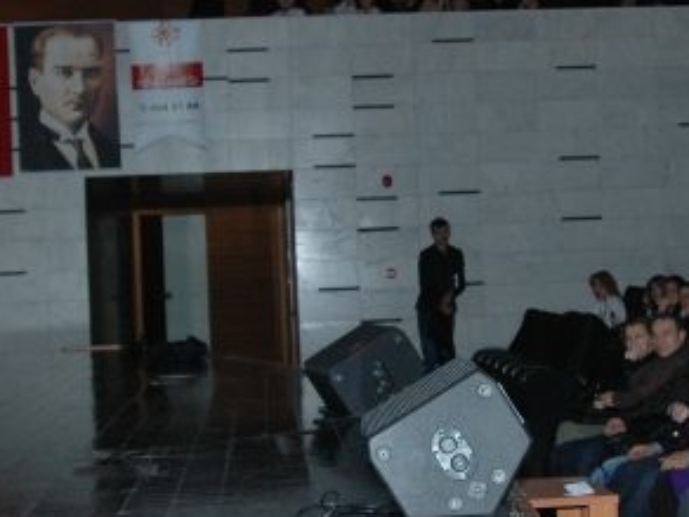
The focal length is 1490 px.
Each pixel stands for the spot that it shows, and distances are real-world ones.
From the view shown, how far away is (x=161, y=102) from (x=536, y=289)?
144 inches

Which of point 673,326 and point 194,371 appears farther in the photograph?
point 194,371

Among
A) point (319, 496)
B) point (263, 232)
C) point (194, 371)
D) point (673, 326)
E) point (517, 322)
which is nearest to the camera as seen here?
point (319, 496)

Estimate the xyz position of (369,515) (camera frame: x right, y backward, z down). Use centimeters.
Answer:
(7, -397, 68)

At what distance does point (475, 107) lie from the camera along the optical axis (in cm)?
1316

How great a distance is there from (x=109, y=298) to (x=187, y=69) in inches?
94.4

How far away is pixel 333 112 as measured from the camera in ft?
43.2

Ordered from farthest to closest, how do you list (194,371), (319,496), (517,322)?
(517,322) > (194,371) > (319,496)

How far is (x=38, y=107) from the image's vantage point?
13143 millimetres

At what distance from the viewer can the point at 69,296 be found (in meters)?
13.2

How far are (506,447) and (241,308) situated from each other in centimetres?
1220

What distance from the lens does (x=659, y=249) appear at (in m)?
13.0

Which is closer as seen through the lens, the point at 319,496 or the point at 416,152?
the point at 319,496

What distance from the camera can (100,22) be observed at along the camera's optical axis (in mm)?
13142

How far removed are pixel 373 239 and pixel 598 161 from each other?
2103 millimetres

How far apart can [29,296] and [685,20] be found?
6293 millimetres

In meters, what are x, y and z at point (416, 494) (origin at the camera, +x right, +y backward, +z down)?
(0.19, -3.95, 0.62)

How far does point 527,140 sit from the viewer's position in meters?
13.2

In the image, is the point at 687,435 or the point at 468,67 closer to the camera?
the point at 687,435

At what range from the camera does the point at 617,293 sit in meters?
11.9

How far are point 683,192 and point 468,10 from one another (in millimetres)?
2494

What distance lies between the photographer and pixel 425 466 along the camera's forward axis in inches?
156

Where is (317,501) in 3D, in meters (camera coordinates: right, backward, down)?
(-0.08, -4.34, 0.70)
